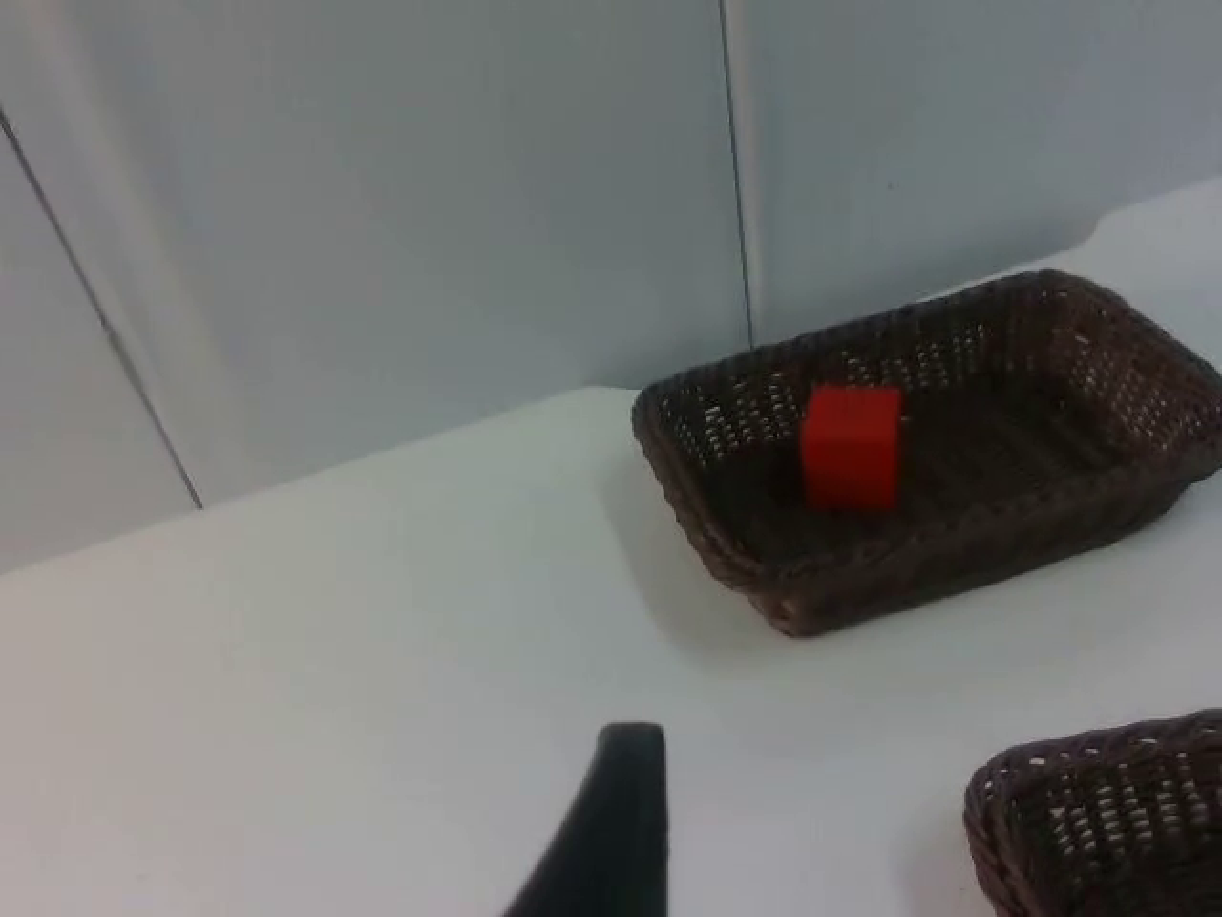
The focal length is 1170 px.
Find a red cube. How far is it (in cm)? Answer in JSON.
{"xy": [850, 428], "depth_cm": 62.4}
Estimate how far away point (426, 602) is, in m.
0.674
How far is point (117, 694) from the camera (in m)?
0.654
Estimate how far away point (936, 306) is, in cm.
70.2
